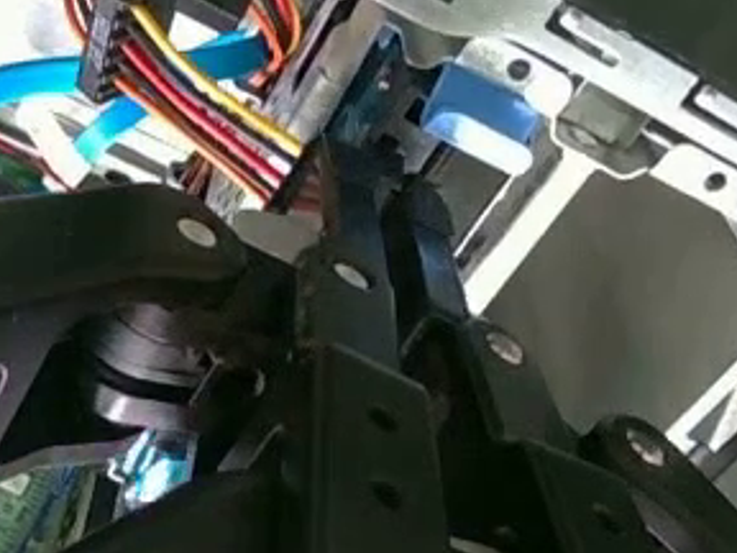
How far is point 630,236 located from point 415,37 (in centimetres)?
11.7

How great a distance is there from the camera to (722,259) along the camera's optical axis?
19.7cm

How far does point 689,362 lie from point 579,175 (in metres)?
0.046

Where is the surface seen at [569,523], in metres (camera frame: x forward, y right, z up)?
(0.092, 0.018, -0.022)

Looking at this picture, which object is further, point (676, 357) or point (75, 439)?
point (676, 357)

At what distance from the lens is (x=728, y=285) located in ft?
0.618

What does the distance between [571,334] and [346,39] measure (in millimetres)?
124

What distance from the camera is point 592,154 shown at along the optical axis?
0.158 m

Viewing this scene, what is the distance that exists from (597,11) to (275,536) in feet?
0.257

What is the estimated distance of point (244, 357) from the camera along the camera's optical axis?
0.110 metres

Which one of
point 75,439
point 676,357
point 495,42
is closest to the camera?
point 75,439

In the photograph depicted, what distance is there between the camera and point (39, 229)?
96 millimetres

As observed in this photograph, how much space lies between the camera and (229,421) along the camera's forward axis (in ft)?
0.357

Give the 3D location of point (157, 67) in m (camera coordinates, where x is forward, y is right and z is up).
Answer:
(0.150, -0.032, 0.031)

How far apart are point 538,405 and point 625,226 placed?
14.5 centimetres

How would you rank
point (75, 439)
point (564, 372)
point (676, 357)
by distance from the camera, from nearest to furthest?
point (75, 439) → point (676, 357) → point (564, 372)

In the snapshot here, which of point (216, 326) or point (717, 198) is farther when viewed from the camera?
point (717, 198)

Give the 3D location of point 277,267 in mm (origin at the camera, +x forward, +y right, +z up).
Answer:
(118, -11, 1)

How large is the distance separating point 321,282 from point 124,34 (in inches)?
2.30

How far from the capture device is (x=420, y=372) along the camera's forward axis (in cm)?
13.1

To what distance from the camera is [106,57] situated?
149 millimetres

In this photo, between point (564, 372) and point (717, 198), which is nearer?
point (717, 198)

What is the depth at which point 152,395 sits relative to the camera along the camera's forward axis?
0.108m
